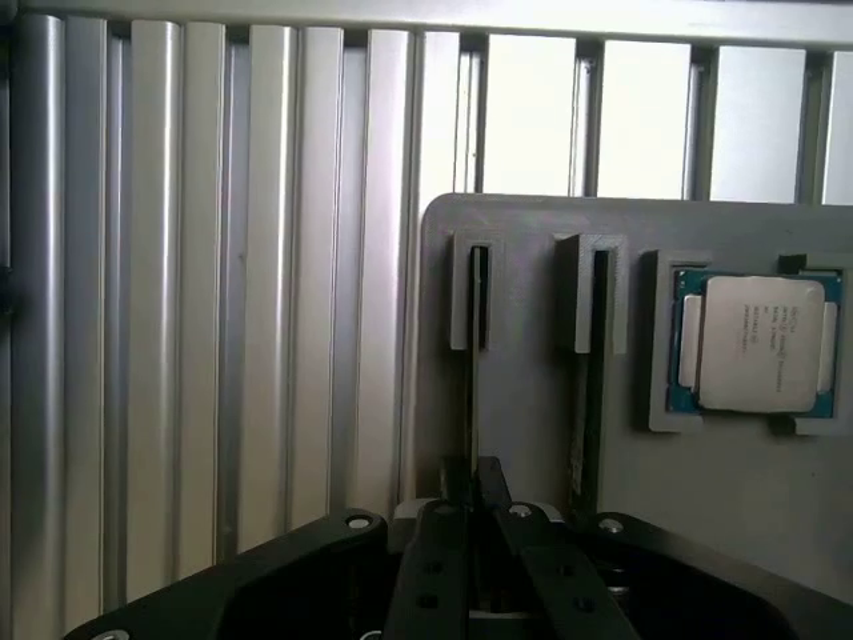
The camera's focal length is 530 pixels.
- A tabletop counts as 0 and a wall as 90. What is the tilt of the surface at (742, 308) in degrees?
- roughly 1 degree
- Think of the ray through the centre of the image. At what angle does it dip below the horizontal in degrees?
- roughly 89 degrees
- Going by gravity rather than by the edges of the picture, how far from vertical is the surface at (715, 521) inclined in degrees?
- roughly 89 degrees
